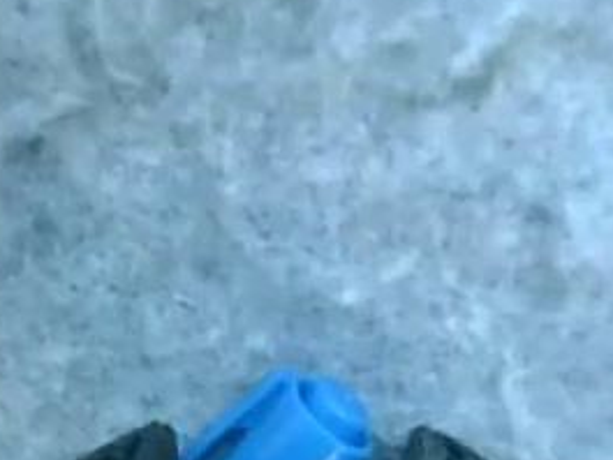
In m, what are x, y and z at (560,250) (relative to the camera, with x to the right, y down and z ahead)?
(0.026, 0.002, 0.108)

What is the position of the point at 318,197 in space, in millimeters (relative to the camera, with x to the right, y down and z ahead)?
(1, -3, 110)

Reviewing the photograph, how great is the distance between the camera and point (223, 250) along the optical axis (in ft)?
0.37

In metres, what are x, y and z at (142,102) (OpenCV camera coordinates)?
(-0.017, -0.013, 0.110)

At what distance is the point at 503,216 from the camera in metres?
0.11

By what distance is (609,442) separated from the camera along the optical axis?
11.2 cm

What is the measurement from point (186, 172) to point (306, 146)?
0.044 ft

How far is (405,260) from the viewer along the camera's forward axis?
11.1 centimetres

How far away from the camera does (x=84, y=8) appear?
0.11 meters

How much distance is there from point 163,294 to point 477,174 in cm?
3.6

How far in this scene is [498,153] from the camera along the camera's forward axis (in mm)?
107

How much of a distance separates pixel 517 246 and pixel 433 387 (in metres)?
0.02

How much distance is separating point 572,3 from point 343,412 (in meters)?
0.05

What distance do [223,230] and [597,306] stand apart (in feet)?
0.13

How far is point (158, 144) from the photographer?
0.11 m

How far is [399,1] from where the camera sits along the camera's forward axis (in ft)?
0.34

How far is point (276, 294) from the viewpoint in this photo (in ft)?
0.37

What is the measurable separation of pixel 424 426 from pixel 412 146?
31mm
